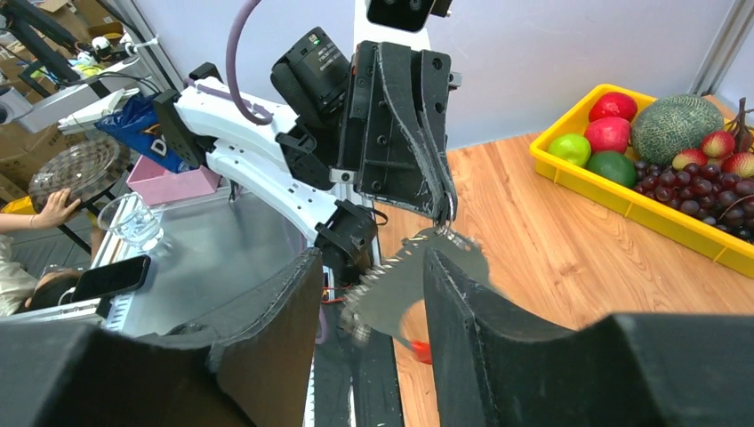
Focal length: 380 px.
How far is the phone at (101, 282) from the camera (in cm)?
73.0
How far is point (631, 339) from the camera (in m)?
0.033
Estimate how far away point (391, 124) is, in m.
0.247
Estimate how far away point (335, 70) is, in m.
0.307
